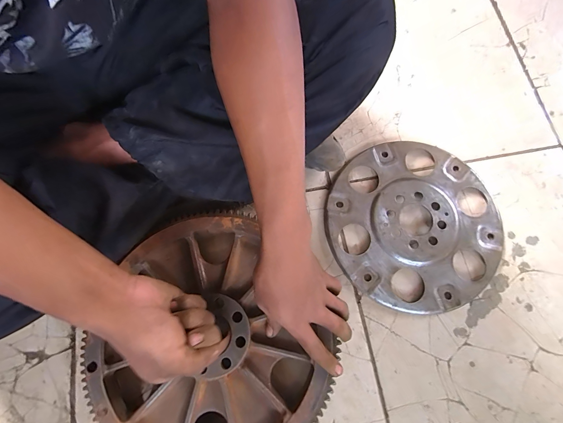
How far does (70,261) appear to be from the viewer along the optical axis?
0.247m

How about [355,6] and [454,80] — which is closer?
[355,6]

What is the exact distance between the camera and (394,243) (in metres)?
0.413

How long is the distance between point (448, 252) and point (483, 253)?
53 mm

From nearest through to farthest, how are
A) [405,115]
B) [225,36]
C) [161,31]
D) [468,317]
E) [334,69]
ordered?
[225,36] < [334,69] < [161,31] < [468,317] < [405,115]

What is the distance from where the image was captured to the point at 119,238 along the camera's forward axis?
1.142 ft

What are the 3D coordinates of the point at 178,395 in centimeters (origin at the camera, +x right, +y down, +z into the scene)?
(-12.6, 22.4, 33.8)

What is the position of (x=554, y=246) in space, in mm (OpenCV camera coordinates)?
(414, 53, 421)

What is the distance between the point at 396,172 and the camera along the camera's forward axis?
446 millimetres

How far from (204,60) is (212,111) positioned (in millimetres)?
52

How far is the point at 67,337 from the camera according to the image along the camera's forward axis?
0.392 metres

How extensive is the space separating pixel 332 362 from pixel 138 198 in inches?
12.04

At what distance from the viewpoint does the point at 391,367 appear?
1.238 feet

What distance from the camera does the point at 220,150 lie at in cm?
35.0

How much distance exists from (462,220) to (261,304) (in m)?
0.334

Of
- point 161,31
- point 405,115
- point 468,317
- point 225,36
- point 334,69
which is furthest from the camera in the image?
point 405,115

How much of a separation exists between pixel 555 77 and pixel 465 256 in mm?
394

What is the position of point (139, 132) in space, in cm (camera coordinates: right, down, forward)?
(-16.9, -9.4, 33.0)

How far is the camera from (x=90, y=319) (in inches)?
9.13

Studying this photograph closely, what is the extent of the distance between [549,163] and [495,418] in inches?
15.65

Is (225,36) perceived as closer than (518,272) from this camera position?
Yes

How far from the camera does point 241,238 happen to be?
0.387 m

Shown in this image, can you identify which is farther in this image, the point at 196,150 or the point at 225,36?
the point at 196,150
